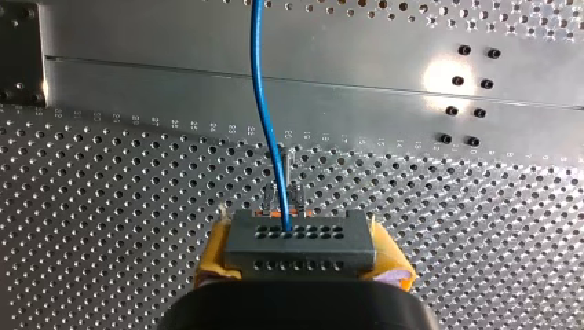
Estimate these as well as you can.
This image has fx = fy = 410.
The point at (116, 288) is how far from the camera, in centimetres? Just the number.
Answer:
49.2
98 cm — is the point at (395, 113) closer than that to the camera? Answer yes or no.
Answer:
Yes.
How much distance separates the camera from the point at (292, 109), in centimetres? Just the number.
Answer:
43.2
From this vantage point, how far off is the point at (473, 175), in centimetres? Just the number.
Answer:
45.6
